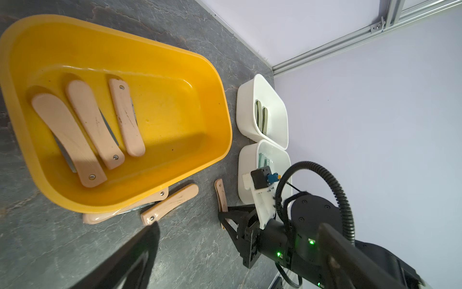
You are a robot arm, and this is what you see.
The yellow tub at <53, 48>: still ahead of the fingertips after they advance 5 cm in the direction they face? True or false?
true
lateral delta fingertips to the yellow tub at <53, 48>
0.169 m left
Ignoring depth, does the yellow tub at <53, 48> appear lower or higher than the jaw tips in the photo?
higher
